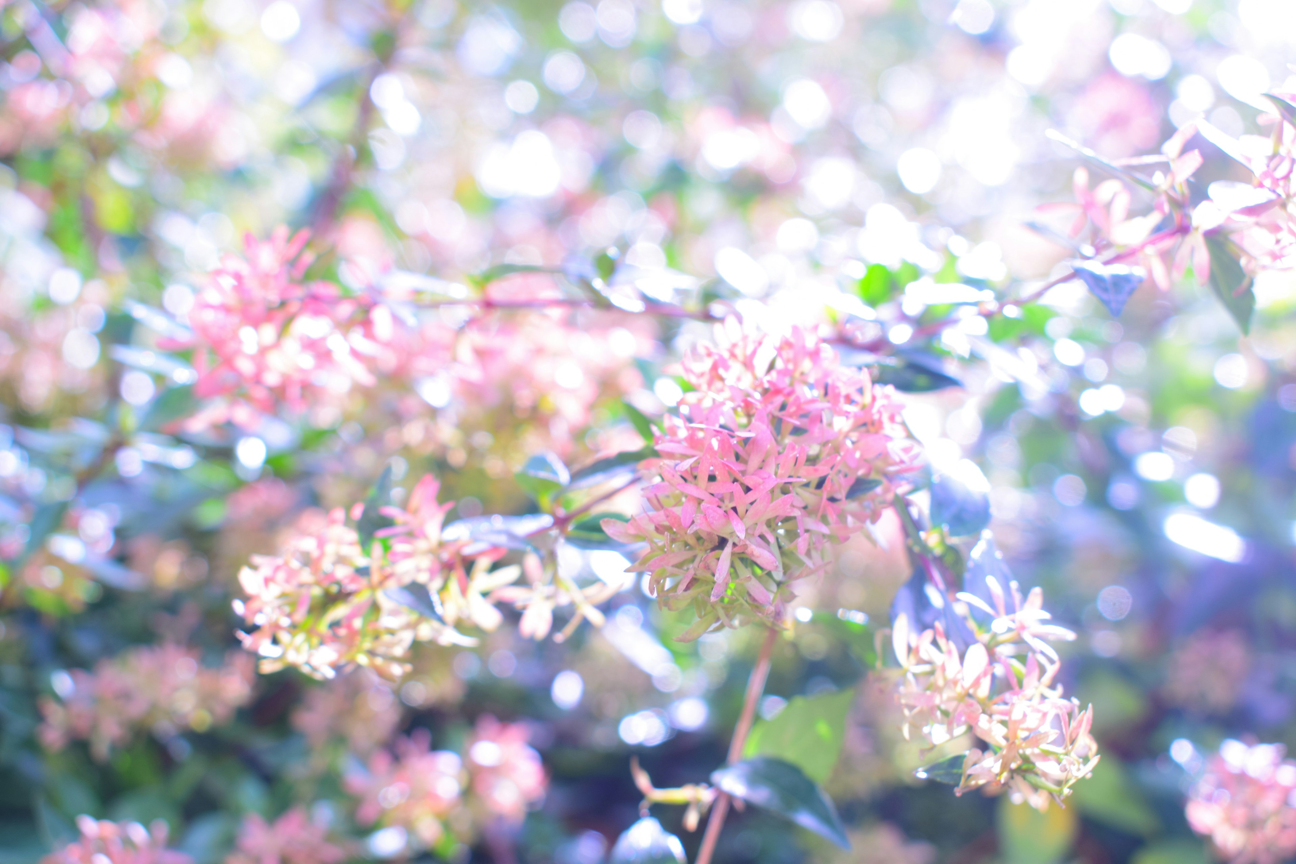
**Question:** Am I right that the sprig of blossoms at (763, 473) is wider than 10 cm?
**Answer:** nope

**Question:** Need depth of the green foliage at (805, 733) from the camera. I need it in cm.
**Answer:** 31.3 cm

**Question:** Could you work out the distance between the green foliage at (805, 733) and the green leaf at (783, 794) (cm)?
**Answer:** 3.5 cm

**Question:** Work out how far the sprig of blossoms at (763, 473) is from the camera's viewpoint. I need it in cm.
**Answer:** 21.5 cm

